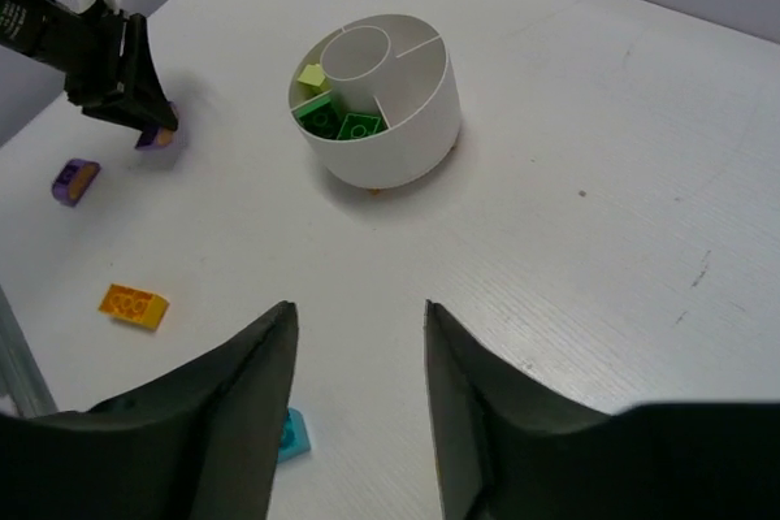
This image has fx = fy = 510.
If you covered the half of the photo that does show the orange-yellow brick located at x=129, y=304, which half would stay visible, right or left?
1: left
2: right
2: right
If you stuck a marker halfway between the green lego located at x=358, y=125 and the orange-yellow brick located at x=129, y=304, which side of the marker would the green lego located at x=358, y=125 be on, right or left?
1: right
2: left
1: right
Reading the image line by line, starting at the top like a page of text, which of the orange-yellow brick located at x=129, y=304 or the green lego located at x=358, y=125 comes later?
1: the green lego
2: the orange-yellow brick
2: the orange-yellow brick
